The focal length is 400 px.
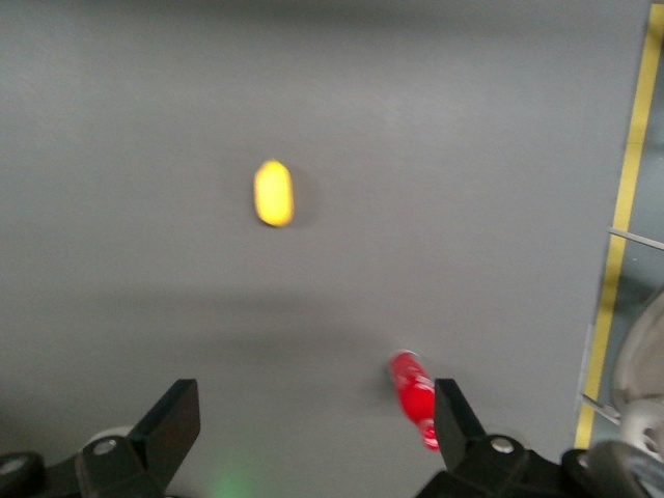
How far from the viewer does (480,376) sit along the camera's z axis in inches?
25.41

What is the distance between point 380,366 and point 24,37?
676 millimetres

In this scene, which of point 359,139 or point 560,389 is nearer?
point 359,139

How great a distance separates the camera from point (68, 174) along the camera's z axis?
0.56 m

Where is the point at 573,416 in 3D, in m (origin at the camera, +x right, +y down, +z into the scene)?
(0.399, 0.283, 0.669)

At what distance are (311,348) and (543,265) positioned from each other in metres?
0.38

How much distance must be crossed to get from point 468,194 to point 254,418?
48.3 cm

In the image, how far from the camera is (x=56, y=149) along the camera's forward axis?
0.55 metres

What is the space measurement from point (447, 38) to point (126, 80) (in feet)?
1.45

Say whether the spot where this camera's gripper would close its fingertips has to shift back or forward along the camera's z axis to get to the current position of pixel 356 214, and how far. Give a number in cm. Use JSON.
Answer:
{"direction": "forward", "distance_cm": 43.1}

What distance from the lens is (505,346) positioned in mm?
638

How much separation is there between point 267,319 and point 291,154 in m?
0.25

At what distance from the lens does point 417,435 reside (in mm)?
659

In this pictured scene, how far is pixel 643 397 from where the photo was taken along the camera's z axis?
0.96 meters

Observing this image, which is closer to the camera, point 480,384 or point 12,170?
point 12,170

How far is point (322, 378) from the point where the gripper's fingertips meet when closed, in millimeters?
500

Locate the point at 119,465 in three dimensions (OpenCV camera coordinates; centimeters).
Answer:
(-5.1, 5.1, 9.3)

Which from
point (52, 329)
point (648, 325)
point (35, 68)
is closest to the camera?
point (35, 68)

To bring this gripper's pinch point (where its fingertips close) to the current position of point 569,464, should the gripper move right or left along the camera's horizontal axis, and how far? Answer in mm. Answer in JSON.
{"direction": "right", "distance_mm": 61}

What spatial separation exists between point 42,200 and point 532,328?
75.9 centimetres

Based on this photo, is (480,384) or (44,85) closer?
(44,85)

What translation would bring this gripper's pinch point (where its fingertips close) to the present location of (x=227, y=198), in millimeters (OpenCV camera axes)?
(-147, -126, 418)

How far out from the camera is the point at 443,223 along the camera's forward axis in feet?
1.96

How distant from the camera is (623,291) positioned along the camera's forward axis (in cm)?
143.9

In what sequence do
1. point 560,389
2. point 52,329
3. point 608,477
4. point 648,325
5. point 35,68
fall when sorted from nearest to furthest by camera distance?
point 608,477, point 35,68, point 52,329, point 560,389, point 648,325

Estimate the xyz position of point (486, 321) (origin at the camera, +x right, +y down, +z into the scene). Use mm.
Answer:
(235, 113, 628)

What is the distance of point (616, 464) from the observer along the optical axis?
87 mm
